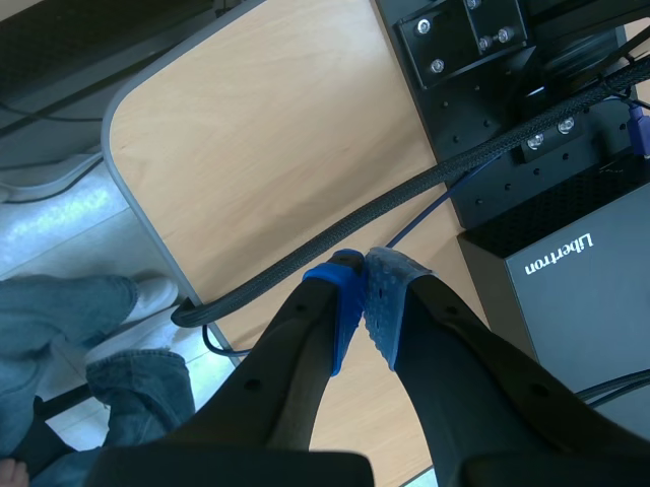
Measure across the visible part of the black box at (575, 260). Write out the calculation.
Real size ~ 16.8 cm
Edges: (549, 189), (619, 375)
Apparent size = sqrt((619 - 549)**2 + (375 - 189)**2) = 199 px
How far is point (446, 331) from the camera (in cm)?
8.4
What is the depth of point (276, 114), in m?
0.31
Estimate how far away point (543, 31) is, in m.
0.25
